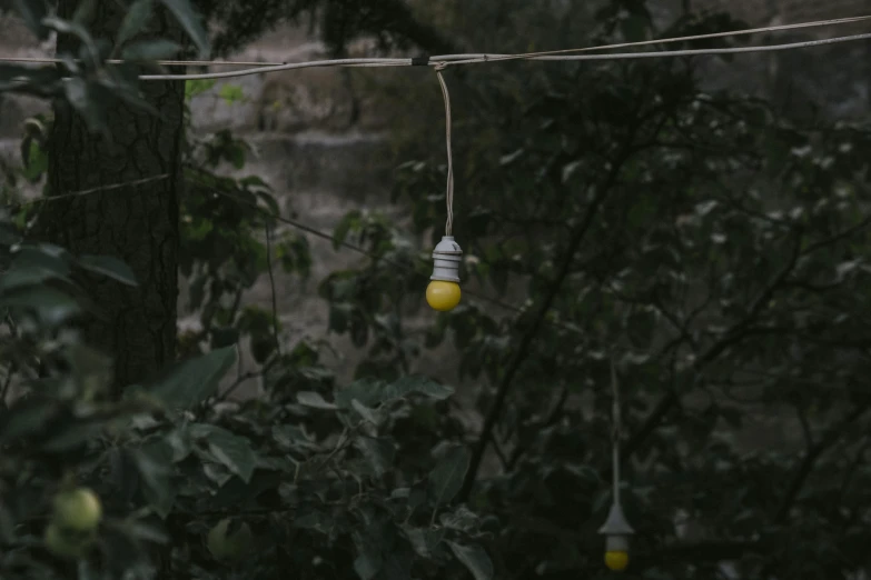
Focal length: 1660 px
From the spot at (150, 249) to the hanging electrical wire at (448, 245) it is 0.51 m.
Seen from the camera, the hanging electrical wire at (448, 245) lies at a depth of 2.09 m.
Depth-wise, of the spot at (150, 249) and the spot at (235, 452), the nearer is the spot at (235, 452).
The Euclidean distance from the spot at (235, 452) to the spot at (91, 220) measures 0.64 m.
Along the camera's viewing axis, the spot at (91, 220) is 2.35 m out.
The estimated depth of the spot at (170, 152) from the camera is 2.42 m.
